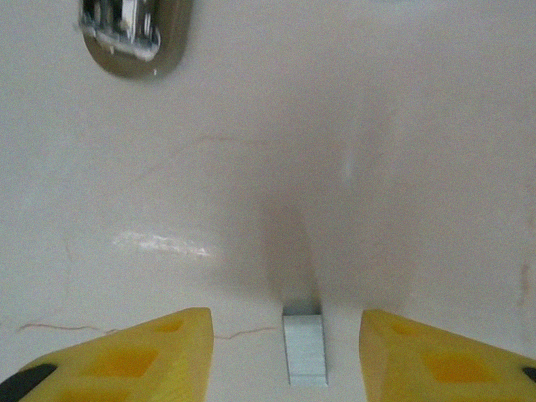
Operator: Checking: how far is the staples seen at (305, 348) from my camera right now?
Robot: approximately 12.2 cm
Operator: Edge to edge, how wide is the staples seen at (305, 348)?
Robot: approximately 1.2 cm
